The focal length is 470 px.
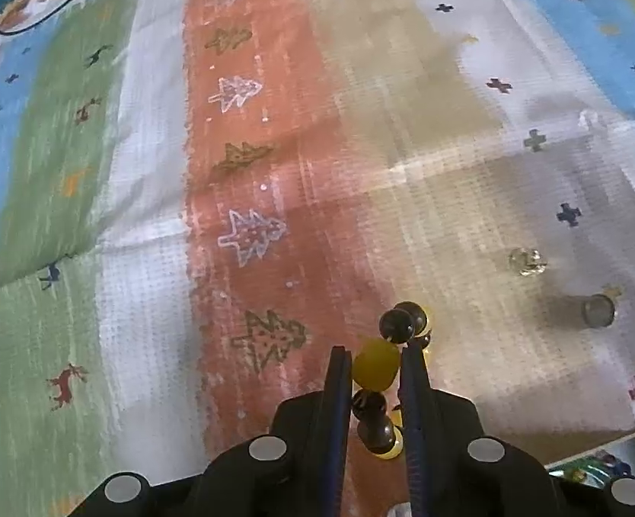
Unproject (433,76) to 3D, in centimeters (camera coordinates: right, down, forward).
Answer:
(8.3, -13.3, 31.6)

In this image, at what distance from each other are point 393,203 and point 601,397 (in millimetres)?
164

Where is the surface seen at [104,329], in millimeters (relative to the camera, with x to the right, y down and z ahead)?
(-131, 43, 264)

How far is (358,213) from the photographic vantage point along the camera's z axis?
278 mm

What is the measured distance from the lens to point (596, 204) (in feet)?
0.819

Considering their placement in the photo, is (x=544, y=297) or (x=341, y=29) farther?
(x=341, y=29)

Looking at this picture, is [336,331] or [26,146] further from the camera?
[26,146]

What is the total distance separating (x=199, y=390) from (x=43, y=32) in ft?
1.650

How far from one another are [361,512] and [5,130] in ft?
1.495

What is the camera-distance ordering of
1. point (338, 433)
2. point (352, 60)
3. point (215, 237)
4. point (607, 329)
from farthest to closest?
1. point (352, 60)
2. point (215, 237)
3. point (607, 329)
4. point (338, 433)

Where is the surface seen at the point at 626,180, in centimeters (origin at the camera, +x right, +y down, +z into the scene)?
(19.7, -5.0, 25.1)

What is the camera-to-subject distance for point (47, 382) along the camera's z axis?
0.841 ft

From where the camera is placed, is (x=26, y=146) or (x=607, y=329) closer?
(x=607, y=329)

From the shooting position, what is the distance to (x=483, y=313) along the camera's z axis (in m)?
0.239

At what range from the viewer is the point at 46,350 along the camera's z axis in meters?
0.266

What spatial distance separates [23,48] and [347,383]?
59.1 cm

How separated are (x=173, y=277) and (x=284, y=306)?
0.073 m

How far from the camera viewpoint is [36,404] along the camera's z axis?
251 millimetres

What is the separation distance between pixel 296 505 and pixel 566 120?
0.300m

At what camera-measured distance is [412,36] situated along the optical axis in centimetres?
34.1

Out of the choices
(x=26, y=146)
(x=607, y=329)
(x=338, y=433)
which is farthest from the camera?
(x=26, y=146)

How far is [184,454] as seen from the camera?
222 millimetres

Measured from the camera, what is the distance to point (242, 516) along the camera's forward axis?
0.061 meters
